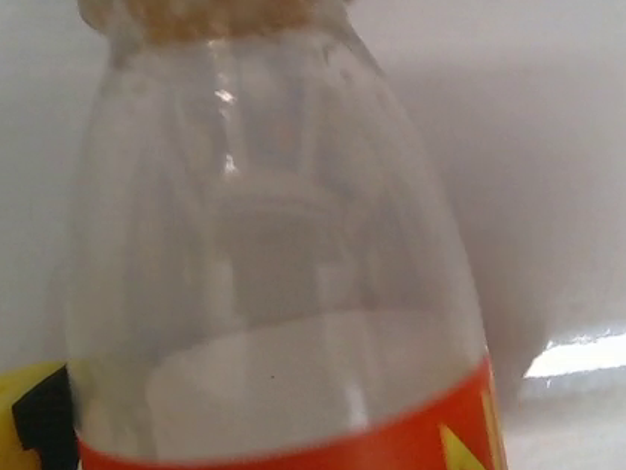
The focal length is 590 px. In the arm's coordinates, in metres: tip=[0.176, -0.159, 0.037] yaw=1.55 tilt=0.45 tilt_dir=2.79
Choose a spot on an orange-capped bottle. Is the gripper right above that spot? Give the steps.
Orange-capped bottle: at (280, 370)
Where the gripper would land: (362, 390)
Gap right in the image ≈ -0.013 m
Gap up in the image ≈ 0.013 m
Image right, in the arm's axes = (cos(yaw), sin(yaw)) = (cos(1.55), sin(1.55)) = (0.021, 1.000)
Image up, in the arm's axes = (-sin(yaw), cos(yaw)) = (-1.000, 0.021)
Move = gap right × image right + gap up × image up = -0.013 × (0.021, 1.000) + 0.013 × (-1.000, 0.021) = (-0.013, -0.013) m
Target = tip + move = (0.176, -0.159) + (-0.013, -0.013) = (0.163, -0.172) m
Length of the move = √((-0.013)² + (-0.013)²) = 0.018 m
Lined up (within 0.02 m)? 0.018 < 0.02, so yes
